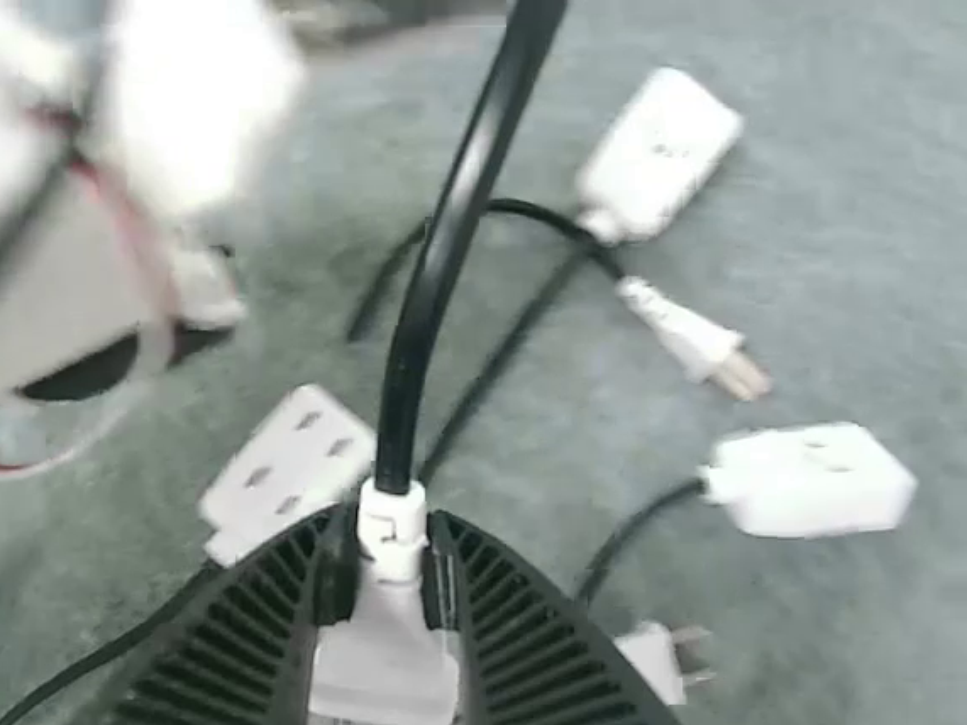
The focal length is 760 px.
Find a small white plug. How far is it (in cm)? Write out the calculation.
Position in the image: (705, 346)
Edge pixels: (629, 308), (770, 386)
Span in pixels = √((770 - 629)² + (386 - 308)²) = 161 px
Actual span ≈ 5.2 cm
Distance from the camera = focal length · actual span / span in pixels = 760 · 5.2 / 161 = 24.5 cm
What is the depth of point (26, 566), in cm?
22.4
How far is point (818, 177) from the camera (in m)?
0.275
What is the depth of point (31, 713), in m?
0.217
